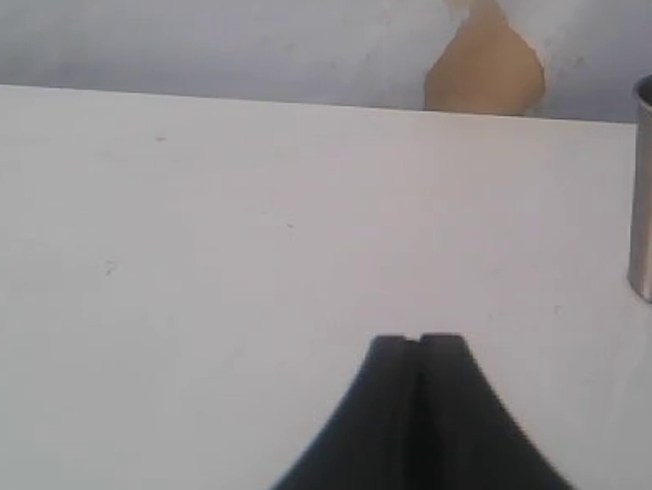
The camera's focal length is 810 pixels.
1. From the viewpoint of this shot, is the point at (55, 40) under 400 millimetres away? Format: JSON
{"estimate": false}
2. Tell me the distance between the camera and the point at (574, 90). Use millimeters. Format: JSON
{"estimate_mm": 767}
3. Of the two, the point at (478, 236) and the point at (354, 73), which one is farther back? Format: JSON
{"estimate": "point at (354, 73)"}
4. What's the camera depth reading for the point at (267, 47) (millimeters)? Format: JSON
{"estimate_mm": 804}
